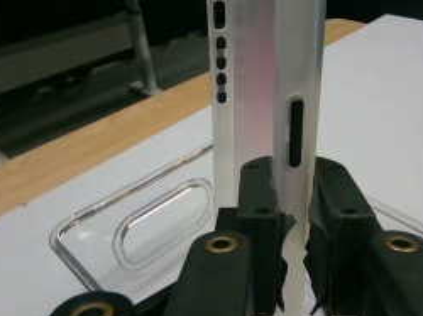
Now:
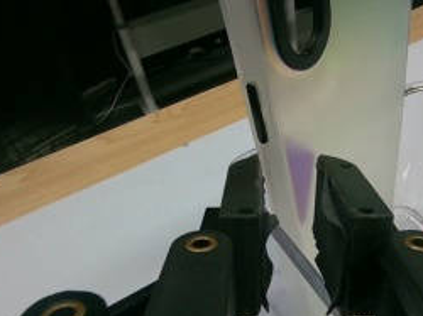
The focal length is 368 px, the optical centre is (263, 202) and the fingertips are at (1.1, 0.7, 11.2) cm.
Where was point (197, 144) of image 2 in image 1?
[37, 203]
